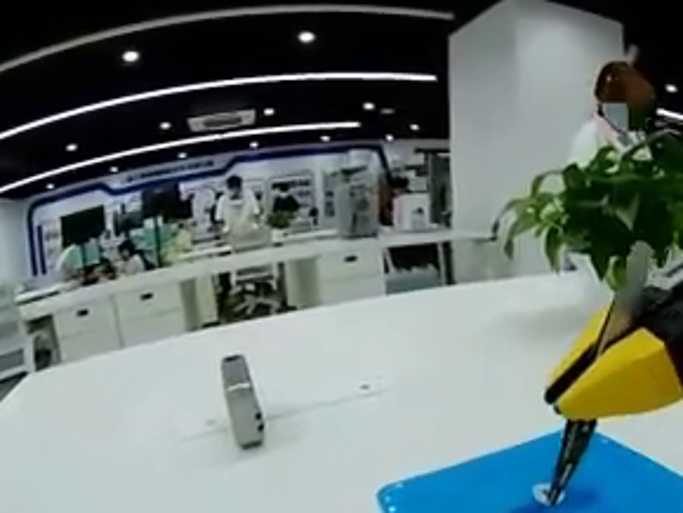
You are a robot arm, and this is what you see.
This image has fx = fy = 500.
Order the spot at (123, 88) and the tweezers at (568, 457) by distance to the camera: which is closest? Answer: The tweezers at (568, 457) is nearer the lens.
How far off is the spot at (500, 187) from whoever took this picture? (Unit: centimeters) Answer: Roughly 320 cm from the viewpoint.
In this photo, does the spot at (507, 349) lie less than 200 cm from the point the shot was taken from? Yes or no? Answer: yes
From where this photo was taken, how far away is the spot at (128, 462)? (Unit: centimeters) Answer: Looks like 48 cm.
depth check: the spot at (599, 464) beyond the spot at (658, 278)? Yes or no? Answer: yes
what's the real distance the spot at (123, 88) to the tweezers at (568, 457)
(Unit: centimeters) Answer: ~531 cm
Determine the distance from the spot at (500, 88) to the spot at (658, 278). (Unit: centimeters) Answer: My estimate is 329 cm.
